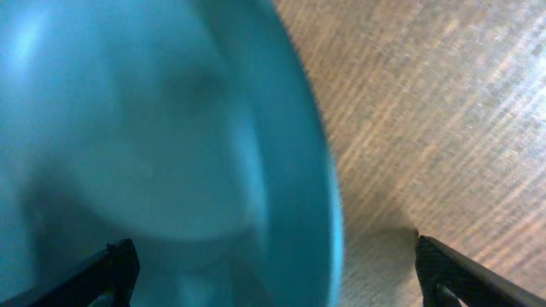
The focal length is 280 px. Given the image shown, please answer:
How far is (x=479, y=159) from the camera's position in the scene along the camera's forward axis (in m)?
0.09

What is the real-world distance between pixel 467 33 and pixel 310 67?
0.05 meters

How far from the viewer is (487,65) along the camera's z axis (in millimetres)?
83

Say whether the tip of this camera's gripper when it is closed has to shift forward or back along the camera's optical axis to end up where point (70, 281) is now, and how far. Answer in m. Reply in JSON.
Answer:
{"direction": "back", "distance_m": 0.030}

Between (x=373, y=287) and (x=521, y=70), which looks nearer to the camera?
(x=521, y=70)

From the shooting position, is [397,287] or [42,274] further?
[42,274]

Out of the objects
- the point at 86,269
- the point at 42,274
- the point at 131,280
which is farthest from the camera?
the point at 42,274

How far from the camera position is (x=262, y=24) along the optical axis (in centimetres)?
10.6

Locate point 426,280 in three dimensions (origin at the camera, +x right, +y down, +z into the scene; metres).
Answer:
(0.050, 0.041, 0.088)

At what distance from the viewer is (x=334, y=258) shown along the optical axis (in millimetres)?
115

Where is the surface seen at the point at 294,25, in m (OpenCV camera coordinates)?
(0.009, -0.047, 0.101)

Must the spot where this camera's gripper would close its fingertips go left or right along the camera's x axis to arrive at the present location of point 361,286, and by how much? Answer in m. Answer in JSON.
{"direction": "right", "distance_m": 0.038}

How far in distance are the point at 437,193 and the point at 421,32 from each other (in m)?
0.05

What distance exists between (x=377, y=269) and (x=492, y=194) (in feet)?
0.16

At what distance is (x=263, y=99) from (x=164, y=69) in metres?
0.05

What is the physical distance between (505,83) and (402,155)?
0.118 ft

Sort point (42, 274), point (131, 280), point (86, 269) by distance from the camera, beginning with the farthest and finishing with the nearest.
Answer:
point (42, 274) > point (131, 280) > point (86, 269)

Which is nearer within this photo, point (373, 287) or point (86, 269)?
point (86, 269)

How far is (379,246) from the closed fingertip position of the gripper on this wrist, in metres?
0.04

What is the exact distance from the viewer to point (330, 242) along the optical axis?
4.47 inches

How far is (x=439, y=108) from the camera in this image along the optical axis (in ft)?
0.30

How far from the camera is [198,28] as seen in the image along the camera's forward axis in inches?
4.44

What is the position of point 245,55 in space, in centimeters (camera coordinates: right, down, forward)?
(-1.0, -3.9, 11.0)

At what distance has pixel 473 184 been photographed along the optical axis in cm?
9.1

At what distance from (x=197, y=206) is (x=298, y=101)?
0.219ft

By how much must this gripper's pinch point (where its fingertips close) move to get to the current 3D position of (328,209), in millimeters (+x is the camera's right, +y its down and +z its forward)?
(23, -12, 17)

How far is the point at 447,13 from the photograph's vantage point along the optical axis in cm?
8.4
